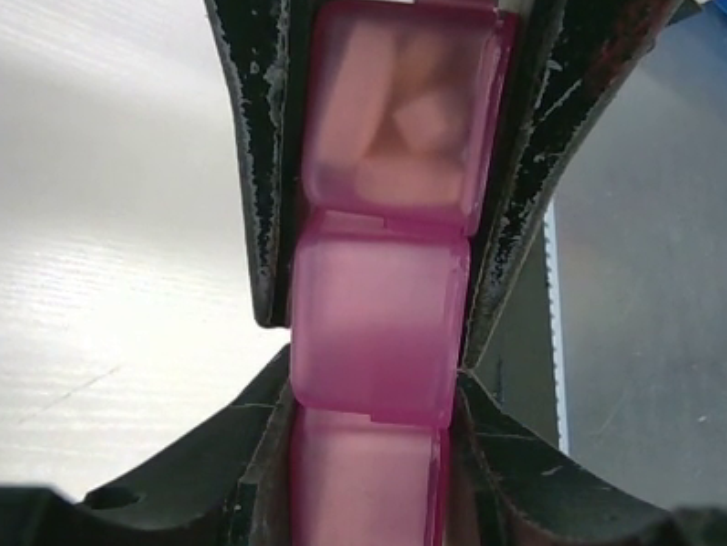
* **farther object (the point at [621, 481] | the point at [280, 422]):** the point at [621, 481]
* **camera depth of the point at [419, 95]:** 0.086 meters
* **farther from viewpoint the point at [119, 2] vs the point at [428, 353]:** the point at [119, 2]
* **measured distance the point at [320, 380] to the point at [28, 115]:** 0.233 meters
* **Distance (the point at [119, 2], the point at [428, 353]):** 0.281 meters
